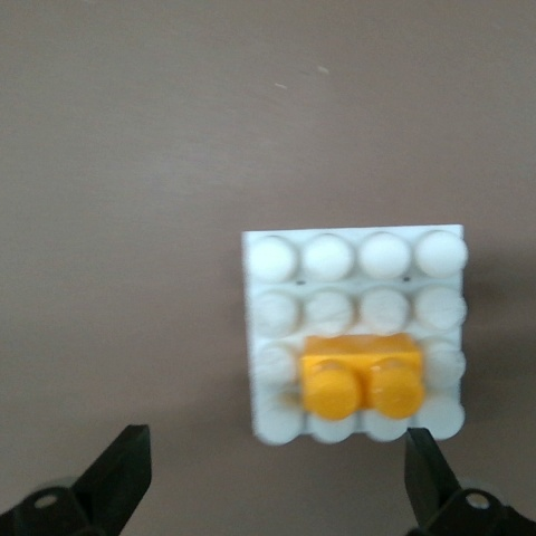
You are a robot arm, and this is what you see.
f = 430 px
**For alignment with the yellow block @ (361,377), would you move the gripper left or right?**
right

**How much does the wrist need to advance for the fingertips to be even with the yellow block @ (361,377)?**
5.8 centimeters

